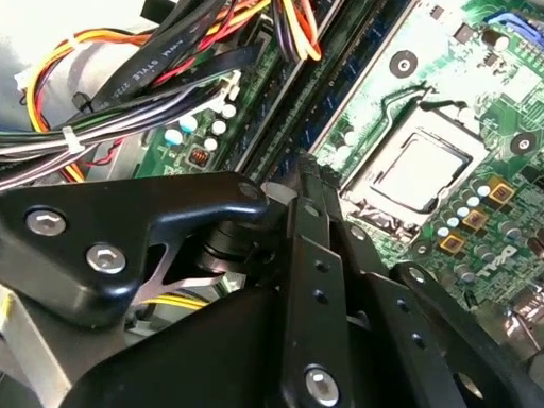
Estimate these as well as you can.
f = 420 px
In this image, the depth of the surface at column 63, row 148 is roughly 0.12 m.
Of the pair the surface at column 449, row 221 and the surface at column 529, row 308, the one farther out is the surface at column 529, row 308.
The z-distance from the camera to the surface at column 337, row 41 is 0.17 m.
The image puts the surface at column 4, row 163 at a depth of 0.13 m.
The estimated depth of the surface at column 510, row 151 from the camera is 0.20 m.
From the viewpoint of this photo, the surface at column 112, row 351 is 0.07 m away.
